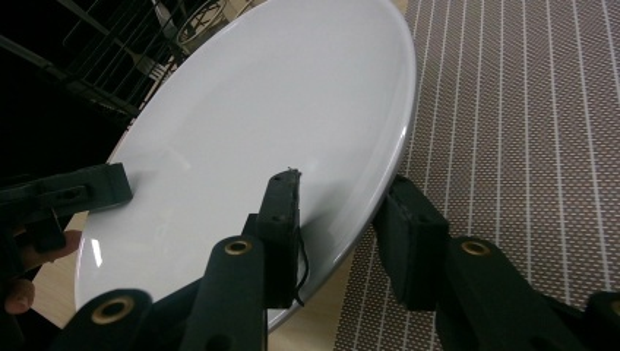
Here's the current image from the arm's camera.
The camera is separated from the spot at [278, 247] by 3 inches.
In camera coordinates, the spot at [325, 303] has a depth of 7 inches.
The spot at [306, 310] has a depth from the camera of 8 inches.
